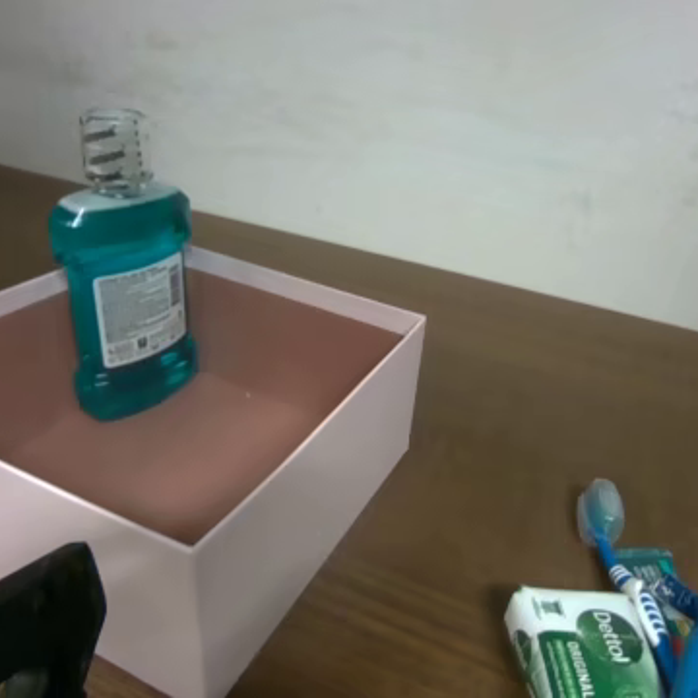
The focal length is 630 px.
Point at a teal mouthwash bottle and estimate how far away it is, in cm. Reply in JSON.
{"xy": [119, 223], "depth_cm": 32.4}
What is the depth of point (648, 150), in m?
0.532
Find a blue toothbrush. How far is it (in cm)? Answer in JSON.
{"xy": [600, 507], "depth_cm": 33.0}
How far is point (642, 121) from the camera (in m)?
0.524
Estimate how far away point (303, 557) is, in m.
0.269
